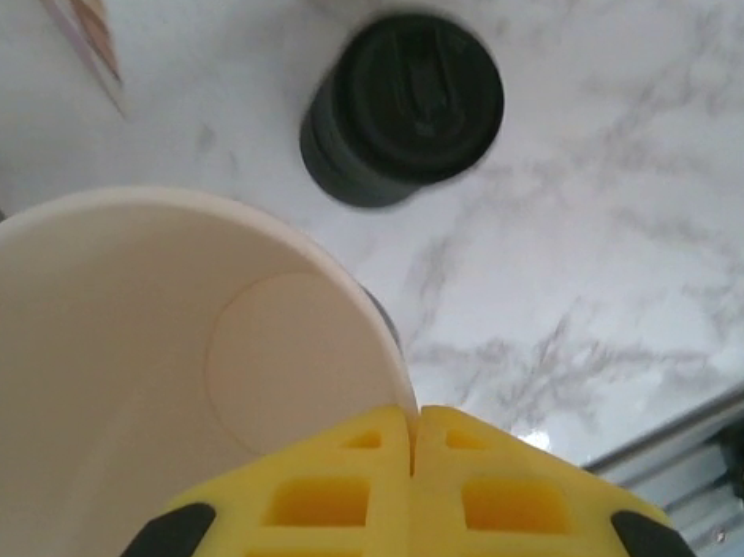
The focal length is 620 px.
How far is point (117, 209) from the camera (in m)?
0.098
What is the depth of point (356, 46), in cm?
29.8
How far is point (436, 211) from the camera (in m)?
0.411
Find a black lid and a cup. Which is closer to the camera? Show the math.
Black lid: pixel (418, 84), depth ≈ 29.5 cm
Cup: pixel (127, 342), depth ≈ 14.3 cm
Compare the depths: 14.3 < 29.5
Answer: cup
